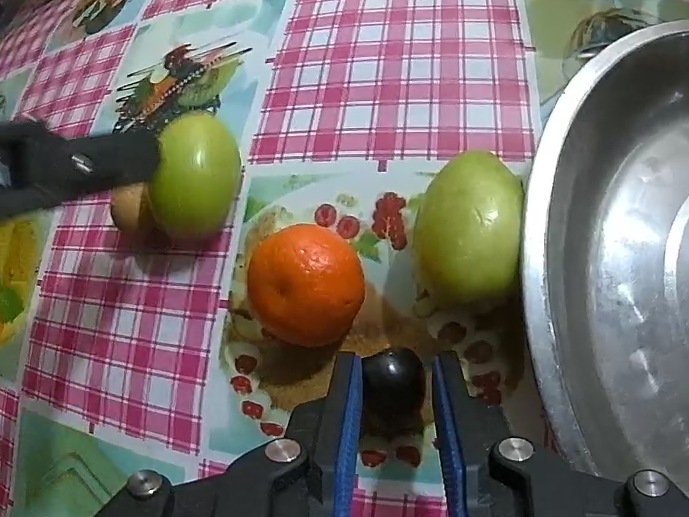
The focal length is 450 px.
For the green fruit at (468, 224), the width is 0.032 m.
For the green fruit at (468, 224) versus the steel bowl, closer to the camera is the green fruit.
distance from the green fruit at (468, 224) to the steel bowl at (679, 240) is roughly 0.093 m
